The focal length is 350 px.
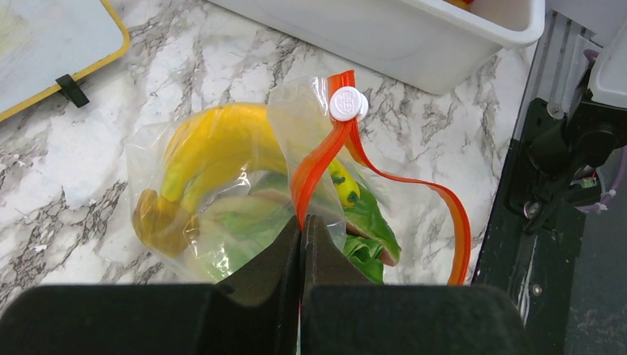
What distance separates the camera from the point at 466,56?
384 millimetres

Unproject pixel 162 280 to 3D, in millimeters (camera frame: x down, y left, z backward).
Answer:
(96, 140, -327)

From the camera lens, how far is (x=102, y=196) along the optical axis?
0.343m

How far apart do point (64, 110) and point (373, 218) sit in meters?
0.335

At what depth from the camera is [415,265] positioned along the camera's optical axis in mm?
386

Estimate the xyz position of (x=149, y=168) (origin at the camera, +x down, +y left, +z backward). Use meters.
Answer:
(-0.009, 0.165, -0.358)

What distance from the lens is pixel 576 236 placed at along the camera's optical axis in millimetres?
443

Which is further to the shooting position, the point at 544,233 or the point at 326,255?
the point at 544,233

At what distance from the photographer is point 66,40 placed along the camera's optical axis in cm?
34.0

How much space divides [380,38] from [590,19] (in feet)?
1.476

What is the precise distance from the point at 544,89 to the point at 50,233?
66.3cm

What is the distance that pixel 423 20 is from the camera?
35.5 centimetres

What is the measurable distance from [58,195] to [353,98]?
1.048 feet

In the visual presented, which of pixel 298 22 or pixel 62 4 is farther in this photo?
pixel 298 22

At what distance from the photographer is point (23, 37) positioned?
1.052ft

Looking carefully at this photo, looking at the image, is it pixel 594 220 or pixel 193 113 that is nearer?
pixel 193 113

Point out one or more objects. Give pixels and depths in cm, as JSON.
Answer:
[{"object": "zipper", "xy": [319, 163], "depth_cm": 14.5}]

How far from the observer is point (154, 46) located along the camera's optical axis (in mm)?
414
